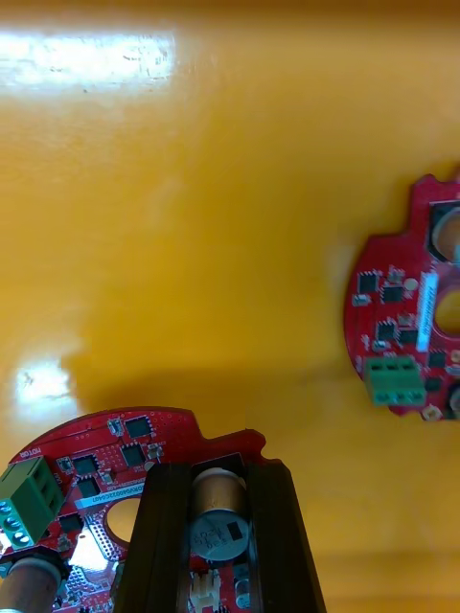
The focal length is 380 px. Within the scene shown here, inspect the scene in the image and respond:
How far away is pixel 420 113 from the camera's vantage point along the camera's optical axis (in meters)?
0.098

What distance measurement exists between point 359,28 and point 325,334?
0.086 meters

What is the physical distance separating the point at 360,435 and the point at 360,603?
13.0 cm

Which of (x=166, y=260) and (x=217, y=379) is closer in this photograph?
(x=166, y=260)

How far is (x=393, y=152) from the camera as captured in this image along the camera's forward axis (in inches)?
4.03

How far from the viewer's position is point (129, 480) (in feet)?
0.377

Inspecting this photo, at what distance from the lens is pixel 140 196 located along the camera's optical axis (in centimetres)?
10.5

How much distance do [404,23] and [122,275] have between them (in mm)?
98

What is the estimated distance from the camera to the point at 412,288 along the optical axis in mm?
115

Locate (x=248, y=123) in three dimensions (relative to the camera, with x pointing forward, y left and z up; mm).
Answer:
(98, -7, 45)

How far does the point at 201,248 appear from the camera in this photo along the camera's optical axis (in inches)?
4.42

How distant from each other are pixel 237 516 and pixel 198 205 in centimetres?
8.5

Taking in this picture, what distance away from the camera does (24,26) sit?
3.40 inches

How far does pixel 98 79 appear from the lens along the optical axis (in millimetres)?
92

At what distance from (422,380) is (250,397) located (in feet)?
0.197

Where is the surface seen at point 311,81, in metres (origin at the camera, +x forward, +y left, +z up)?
(0.094, -0.023, 0.054)

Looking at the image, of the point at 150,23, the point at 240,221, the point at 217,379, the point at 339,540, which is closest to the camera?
the point at 150,23

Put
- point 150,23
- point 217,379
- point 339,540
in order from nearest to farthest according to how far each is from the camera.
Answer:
point 150,23
point 217,379
point 339,540

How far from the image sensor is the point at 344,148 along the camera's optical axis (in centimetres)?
10.1

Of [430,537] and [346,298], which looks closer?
[346,298]

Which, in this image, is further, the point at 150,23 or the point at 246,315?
the point at 246,315

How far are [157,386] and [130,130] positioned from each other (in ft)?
0.274

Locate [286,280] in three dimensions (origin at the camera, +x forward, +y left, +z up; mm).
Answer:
(118, -20, 5)
